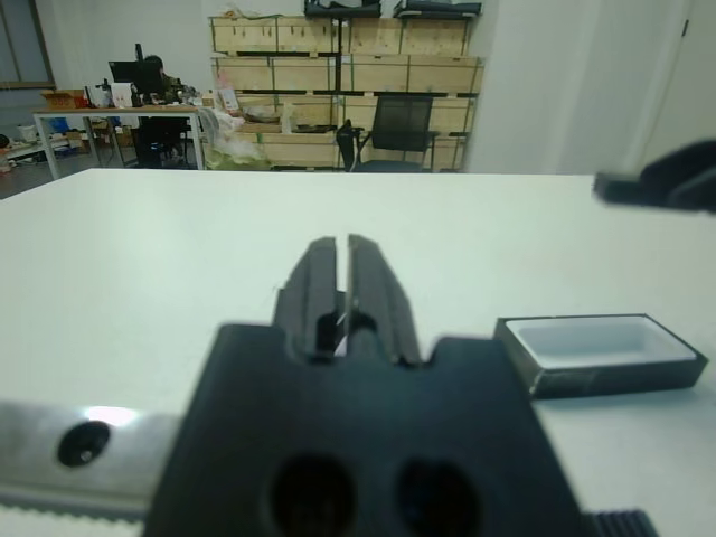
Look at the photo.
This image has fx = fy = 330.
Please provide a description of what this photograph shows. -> A dark two-fingered gripper extends over a white tabletop holding an open shallow box, with a chair, wooden crates on shelving and a person at a desk in the background.
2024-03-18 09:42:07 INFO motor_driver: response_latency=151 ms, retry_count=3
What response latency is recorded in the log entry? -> 151 ms
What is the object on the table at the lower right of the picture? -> It is an open, shallow rectangular box with a dark exterior and a white interior.
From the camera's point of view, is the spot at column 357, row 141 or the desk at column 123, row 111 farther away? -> the desk at column 123, row 111
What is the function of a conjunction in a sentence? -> A conjunction joins words, phrases or clauses together.
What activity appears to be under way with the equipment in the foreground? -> Robotic tabletop manipulation, apparently involving a box.
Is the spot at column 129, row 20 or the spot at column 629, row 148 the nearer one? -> the spot at column 629, row 148
